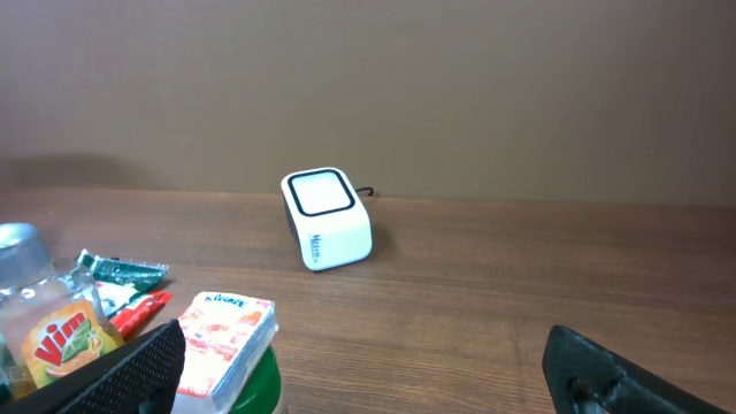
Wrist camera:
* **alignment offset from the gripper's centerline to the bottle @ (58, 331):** left by 0.194 m, then down by 0.098 m
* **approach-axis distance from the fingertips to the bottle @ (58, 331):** 0.106 m
